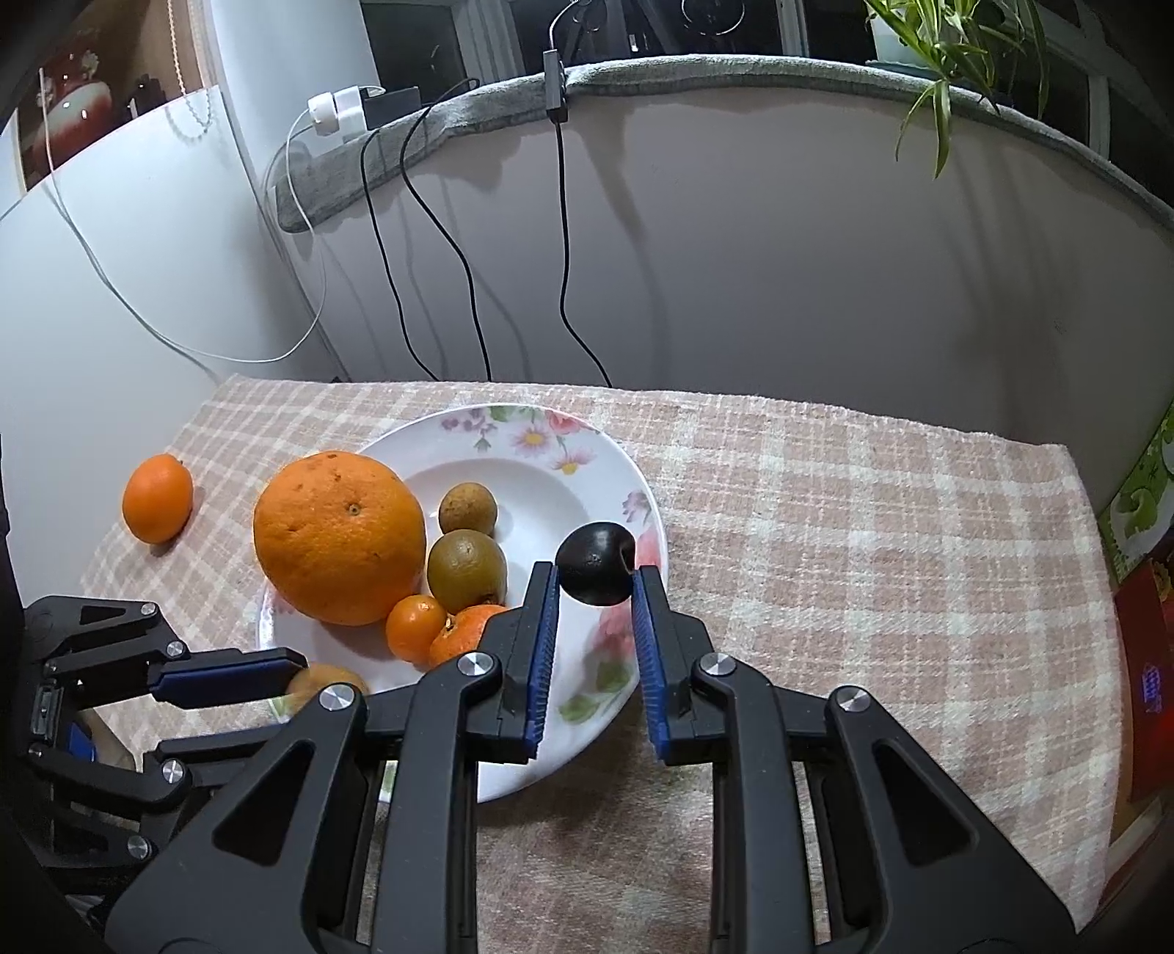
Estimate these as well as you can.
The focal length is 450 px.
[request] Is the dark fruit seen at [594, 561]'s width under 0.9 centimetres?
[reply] no
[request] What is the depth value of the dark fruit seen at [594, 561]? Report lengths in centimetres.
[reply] 12 centimetres
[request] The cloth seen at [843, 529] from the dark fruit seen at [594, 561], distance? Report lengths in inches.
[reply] 5 inches
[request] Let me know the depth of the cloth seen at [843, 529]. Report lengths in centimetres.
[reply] 17 centimetres
